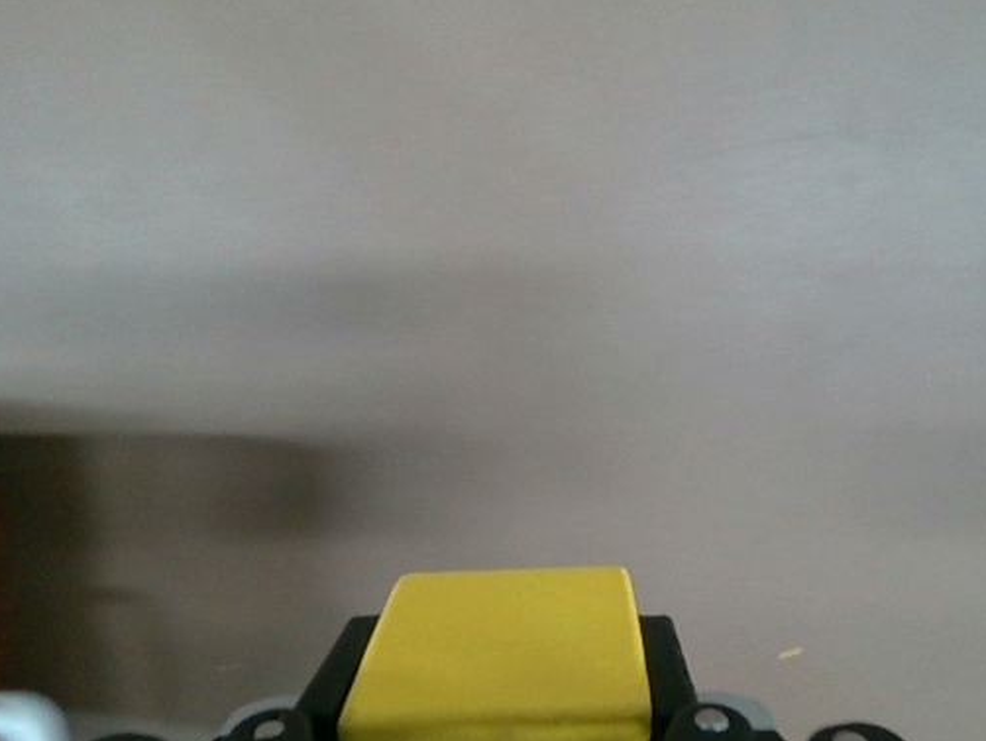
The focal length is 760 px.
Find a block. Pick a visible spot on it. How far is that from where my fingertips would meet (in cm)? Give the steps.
Where the fingertips would meet: pixel (510, 651), depth ~ 16.4 cm
Block: pixel (509, 677), depth ~ 12.6 cm
Ahead = object depth - fingertip depth = 12.6 - 16.4 = -3.8 cm
Right of the fingertips ~ 0.2 cm
Down from the fingertips ~ -0.9 cm
Distance = sqrt(ahead**2 + right**2 + down**2) = sqrt((-3.8)**2 + 0.2**2 + (-0.9)**2) = 3.9 cm
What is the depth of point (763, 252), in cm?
37.5
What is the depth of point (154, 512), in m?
0.415
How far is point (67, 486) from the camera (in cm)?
41.5
